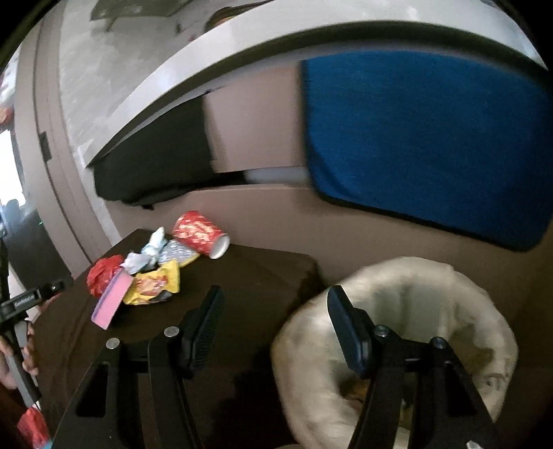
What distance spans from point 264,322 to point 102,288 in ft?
0.979

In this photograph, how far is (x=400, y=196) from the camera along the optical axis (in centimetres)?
20.7

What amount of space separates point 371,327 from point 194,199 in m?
0.381

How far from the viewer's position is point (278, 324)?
0.234 m

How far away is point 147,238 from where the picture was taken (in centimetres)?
51.2

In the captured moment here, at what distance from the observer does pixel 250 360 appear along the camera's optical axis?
0.196m

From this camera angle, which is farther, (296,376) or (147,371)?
(296,376)

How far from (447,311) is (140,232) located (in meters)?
0.740

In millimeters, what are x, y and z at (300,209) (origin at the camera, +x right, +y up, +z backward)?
(35, 33, -291)

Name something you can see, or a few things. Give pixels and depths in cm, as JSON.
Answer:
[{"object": "lined bin", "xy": [423, 305], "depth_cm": 20.8}]

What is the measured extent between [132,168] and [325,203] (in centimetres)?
42.9

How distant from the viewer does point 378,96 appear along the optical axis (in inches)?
6.27

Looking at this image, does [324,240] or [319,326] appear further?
[324,240]

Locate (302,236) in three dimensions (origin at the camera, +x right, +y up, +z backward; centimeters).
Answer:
(4.0, -0.3, -31.4)

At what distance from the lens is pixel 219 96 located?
242mm

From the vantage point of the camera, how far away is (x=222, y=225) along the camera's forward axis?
0.387 m

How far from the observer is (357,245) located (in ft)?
0.909

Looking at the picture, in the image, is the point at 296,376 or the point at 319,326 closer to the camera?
the point at 296,376
